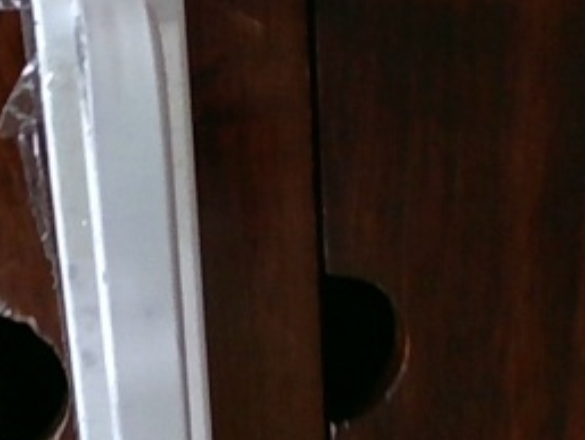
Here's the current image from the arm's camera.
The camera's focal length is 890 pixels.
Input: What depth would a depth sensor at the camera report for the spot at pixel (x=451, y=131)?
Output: 198 mm
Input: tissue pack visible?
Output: no
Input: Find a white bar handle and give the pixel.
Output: (x=121, y=308)
